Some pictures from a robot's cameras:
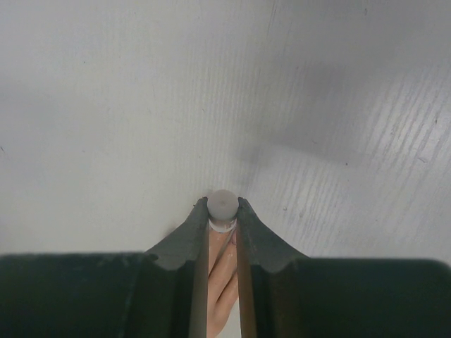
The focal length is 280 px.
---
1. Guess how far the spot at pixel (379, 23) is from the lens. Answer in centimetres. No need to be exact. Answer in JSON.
{"result_cm": 14}
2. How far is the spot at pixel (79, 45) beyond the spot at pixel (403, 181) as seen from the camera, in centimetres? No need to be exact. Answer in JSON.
{"result_cm": 6}
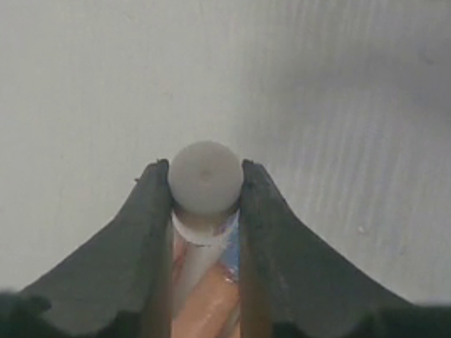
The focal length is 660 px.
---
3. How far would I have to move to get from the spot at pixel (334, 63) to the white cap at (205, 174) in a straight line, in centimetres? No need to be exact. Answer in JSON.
{"result_cm": 7}
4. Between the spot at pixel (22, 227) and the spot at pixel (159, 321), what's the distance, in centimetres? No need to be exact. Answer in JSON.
{"result_cm": 22}
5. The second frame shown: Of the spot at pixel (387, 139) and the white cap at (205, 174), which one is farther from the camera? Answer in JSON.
{"result": "spot at pixel (387, 139)"}
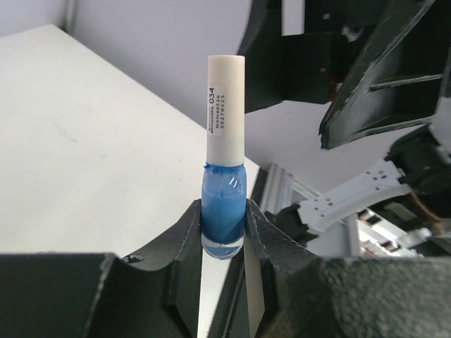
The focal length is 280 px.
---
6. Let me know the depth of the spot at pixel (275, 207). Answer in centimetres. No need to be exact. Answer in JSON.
{"result_cm": 77}
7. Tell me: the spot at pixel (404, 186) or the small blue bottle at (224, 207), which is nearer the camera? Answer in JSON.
{"result": "small blue bottle at (224, 207)"}
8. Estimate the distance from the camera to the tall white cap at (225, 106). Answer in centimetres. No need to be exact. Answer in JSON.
{"result_cm": 11}
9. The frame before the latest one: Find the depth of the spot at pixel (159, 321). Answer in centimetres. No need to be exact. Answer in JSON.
{"result_cm": 9}
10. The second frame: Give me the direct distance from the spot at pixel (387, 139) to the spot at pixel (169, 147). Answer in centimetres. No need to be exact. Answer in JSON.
{"result_cm": 8}
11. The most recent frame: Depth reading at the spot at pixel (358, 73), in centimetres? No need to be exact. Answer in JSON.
{"result_cm": 13}
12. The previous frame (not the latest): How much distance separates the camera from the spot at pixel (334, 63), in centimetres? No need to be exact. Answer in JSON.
{"result_cm": 18}
